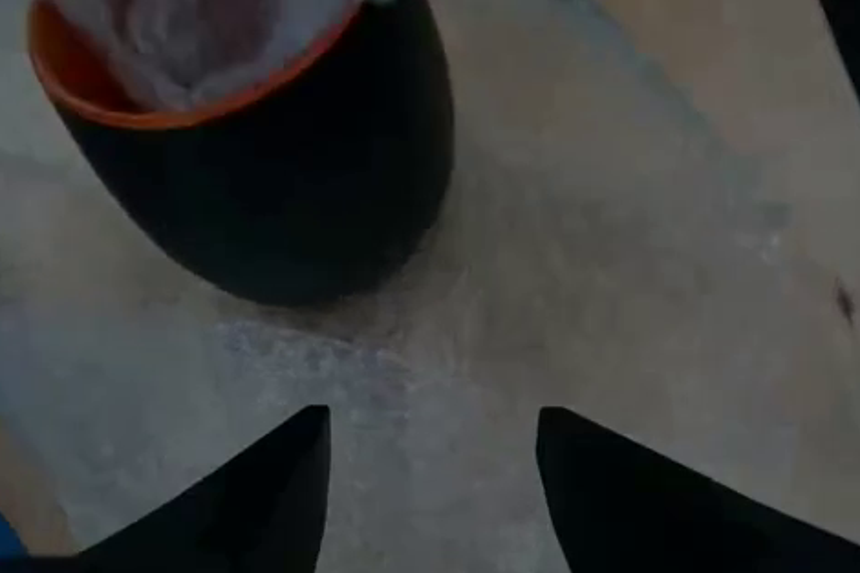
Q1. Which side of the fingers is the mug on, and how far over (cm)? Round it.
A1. 4 to the left

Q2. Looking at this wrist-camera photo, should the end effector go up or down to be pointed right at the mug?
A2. up

